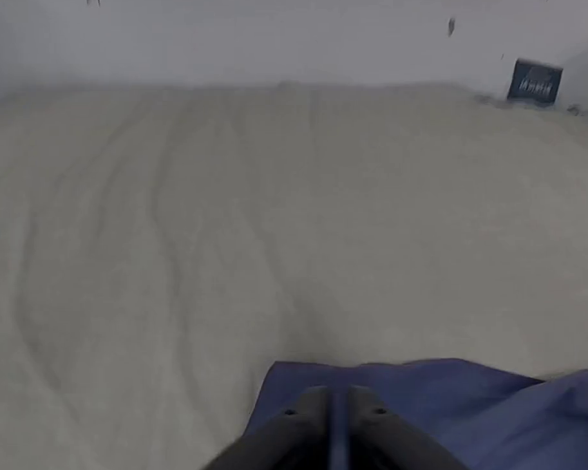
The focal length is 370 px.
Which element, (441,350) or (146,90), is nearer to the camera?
(441,350)

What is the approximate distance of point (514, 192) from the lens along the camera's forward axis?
483 millimetres

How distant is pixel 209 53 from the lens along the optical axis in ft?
2.94

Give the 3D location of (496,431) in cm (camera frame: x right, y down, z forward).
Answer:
(15.7, 16.0, 23.4)

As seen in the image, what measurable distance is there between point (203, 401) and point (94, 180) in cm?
39.4

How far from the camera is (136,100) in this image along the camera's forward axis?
2.605 feet

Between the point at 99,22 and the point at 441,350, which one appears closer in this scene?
the point at 441,350

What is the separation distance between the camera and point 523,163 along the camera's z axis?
0.55 m

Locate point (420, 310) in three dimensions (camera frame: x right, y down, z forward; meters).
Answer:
(0.121, 0.073, 0.333)

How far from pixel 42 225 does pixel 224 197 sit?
0.845 ft

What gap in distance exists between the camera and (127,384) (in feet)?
0.90

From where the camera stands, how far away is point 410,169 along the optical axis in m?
0.53

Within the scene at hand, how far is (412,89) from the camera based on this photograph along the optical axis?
852 millimetres

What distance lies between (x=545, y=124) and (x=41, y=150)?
3.634ft

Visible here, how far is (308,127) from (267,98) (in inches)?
7.31

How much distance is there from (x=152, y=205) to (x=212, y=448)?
0.32 metres

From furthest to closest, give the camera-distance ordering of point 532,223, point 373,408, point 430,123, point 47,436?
point 430,123 → point 532,223 → point 47,436 → point 373,408

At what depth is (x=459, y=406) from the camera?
25.5cm

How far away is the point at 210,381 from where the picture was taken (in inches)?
11.07

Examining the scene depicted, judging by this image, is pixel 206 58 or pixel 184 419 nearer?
pixel 184 419

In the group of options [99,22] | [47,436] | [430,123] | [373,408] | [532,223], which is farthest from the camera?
[99,22]

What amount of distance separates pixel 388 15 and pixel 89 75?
2.846 ft

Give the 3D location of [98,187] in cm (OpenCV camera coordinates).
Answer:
(-29.1, -6.9, 49.2)
